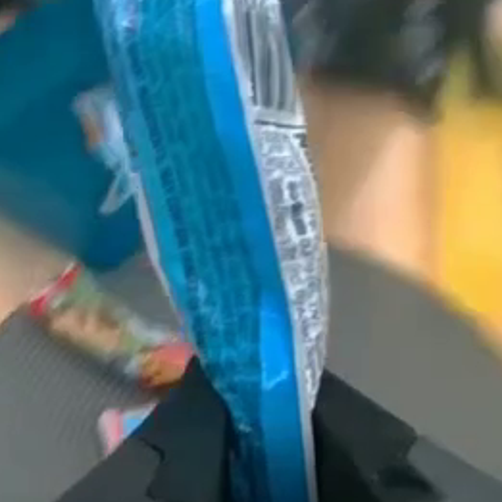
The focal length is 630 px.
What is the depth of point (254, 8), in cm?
8.9
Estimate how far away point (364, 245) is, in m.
0.458
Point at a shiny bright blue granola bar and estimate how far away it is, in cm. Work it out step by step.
Pixel: (220, 212)
Endpoints: (165, 285), (326, 253)
Size in pixels = √((326 - 165)² + (285 - 253)²) = 164 px
True size ≈ 2.5 cm
Distance = focal length · true size / size in pixels = 630 · 2.5 / 164 = 9.6 cm
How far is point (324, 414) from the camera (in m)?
0.080
